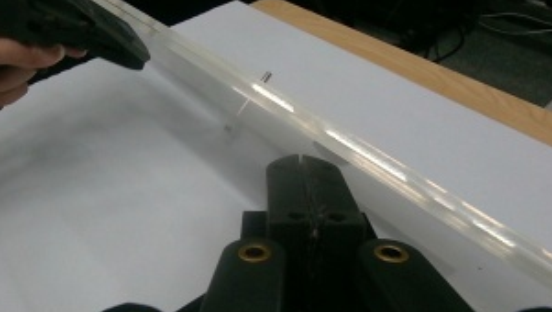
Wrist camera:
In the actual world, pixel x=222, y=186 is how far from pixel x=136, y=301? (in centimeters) 12.0 cm
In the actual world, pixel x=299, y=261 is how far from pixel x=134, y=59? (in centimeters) 26.6 cm
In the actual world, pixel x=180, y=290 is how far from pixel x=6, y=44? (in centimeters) 21.0 cm
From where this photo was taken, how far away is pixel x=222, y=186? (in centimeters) 35.0 cm
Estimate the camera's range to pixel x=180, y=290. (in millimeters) 279 mm
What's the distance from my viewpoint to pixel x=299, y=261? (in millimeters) 80 mm
